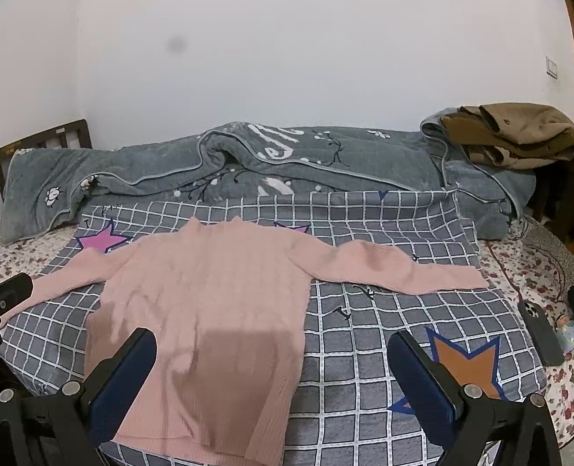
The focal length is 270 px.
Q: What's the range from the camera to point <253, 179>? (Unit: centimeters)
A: Approx. 68.1 centimeters.
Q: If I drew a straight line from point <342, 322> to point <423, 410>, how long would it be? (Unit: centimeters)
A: Approx. 29.2 centimeters.
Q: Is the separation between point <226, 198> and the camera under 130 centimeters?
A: Yes.
